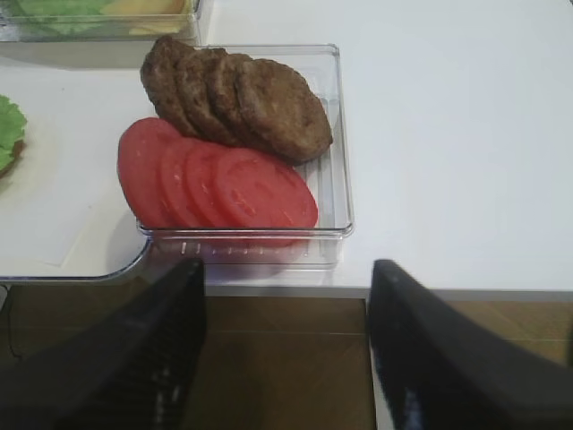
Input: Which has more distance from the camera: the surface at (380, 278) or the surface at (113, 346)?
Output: The surface at (380, 278), I'd say.
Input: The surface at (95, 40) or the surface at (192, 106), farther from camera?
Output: The surface at (95, 40) lies farther out.
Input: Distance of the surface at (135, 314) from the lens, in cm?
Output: About 8.5 centimetres.
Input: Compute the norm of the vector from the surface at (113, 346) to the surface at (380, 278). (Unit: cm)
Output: About 6.2 centimetres.
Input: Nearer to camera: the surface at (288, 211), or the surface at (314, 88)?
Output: The surface at (288, 211) is the nearer one.
